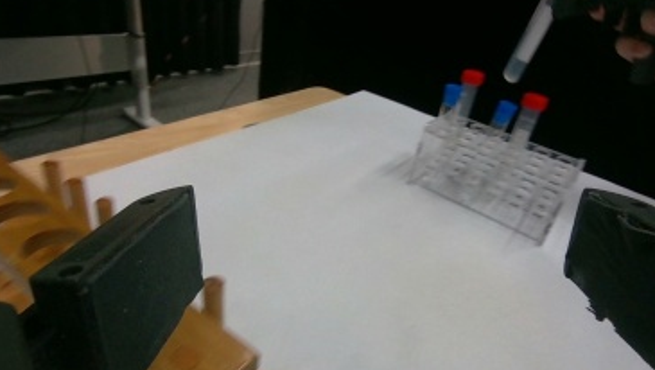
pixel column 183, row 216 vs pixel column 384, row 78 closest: Pixel column 183, row 216
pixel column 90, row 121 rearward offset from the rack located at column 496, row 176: 136.9cm
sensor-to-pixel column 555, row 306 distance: 30.7cm
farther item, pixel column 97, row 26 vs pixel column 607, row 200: Pixel column 97, row 26
